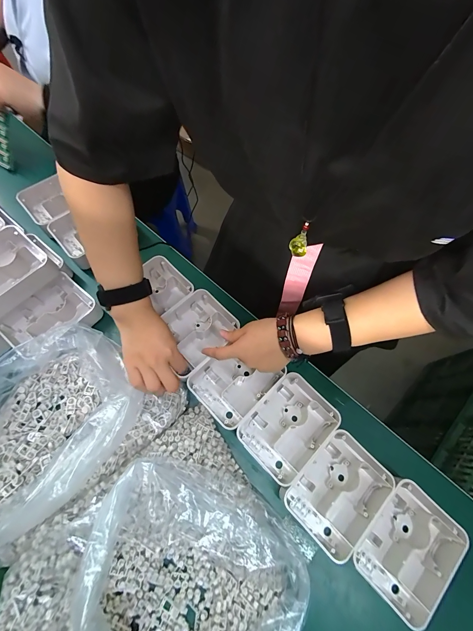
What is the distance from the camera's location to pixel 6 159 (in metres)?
0.558

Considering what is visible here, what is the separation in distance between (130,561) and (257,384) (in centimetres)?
26.5

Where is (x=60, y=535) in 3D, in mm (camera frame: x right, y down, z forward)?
(-198, 247, 307)

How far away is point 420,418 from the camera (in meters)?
0.930

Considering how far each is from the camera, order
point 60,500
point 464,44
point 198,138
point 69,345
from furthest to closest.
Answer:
point 69,345, point 60,500, point 198,138, point 464,44

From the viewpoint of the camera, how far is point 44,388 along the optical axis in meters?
0.402

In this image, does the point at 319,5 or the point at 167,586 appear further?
the point at 167,586

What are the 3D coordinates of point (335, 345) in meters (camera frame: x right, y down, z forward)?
(0.116, 0.035, 0.327)

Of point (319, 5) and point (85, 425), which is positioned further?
point (85, 425)

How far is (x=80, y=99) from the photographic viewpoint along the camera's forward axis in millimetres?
226

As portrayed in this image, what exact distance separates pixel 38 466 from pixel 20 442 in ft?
0.146

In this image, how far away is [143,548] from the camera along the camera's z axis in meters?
0.322

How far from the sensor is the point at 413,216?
0.665ft

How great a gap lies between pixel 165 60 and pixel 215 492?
1.397 feet

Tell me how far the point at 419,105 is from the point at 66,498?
0.452 metres

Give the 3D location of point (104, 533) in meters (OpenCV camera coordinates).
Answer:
(-0.129, 0.214, 0.268)

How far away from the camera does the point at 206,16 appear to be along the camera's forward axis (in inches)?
6.77

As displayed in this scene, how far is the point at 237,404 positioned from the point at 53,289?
1.175ft

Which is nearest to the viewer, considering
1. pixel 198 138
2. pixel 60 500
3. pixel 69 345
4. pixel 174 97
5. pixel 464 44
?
pixel 464 44

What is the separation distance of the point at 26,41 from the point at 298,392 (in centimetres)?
86.8

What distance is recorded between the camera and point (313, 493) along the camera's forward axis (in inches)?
14.98

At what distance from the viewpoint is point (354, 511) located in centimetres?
37.4
